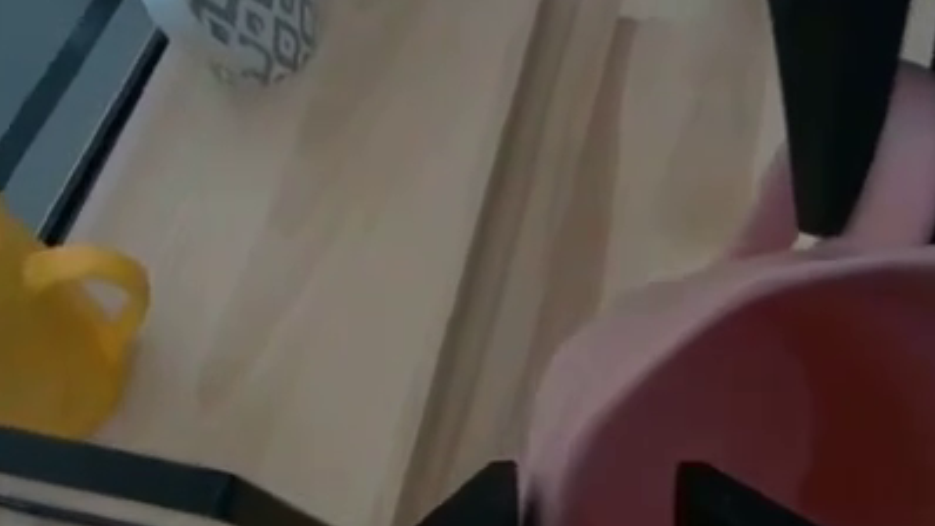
If the handle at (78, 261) and the pink mug swapped places, would the handle end up farther from the camera than it is now? no
Leaving out the nearer of the pink mug and the handle to the camera, is the pink mug the one left? no
Always grabbing the rightmost remaining item in view, which of the handle or the pink mug gets picked second? the handle
To move the view from the pink mug over to the handle, should the camera pan left or right? left
